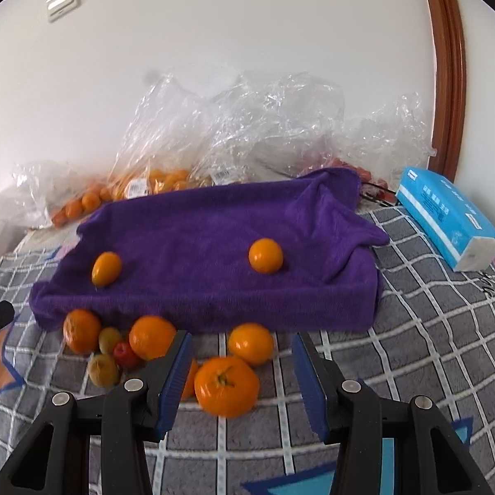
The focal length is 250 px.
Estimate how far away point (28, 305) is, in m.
0.25
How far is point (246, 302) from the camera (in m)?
0.19
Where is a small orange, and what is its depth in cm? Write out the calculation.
Position in the image: (250, 341)
Edge pixels: (233, 330), (271, 355)
Apparent span = √((271 − 233)² + (355 − 330)²) = 45 px
Physical span ≈ 3.4 cm
Distance = focal length × physical span ÷ apparent span = 250 × 3.4 ÷ 45 = 18.9 cm
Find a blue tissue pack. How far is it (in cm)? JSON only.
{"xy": [426, 192], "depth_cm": 24.6}
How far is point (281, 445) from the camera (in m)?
0.14
